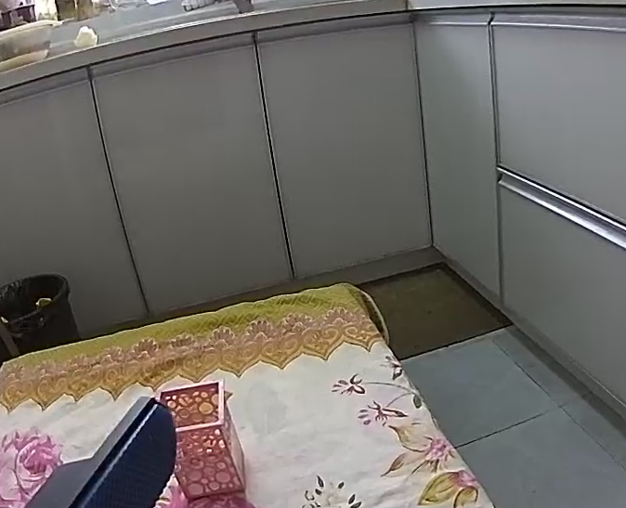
Q1. What distance separates the spot at (315, 408) from the camera? Give it in centimeters.
A1. The distance between the lens and the spot at (315, 408) is 69.4 cm.

Q2. Which sits in front relative to the camera, the spot at (510, 235) or the spot at (215, 326)?
A2. Looking at the spot at (510, 235) and the spot at (215, 326), what sits nearer the lens is the spot at (215, 326).

Q3. Say whether the spot at (142, 495) sits closer to the lens than the spot at (586, 417) does. Answer yes or no.
A3. Yes

Q4. Let me know the depth of the spot at (269, 130). Give it in centimeters.
A4. Measured from the camera, the spot at (269, 130) is 139.8 cm away.

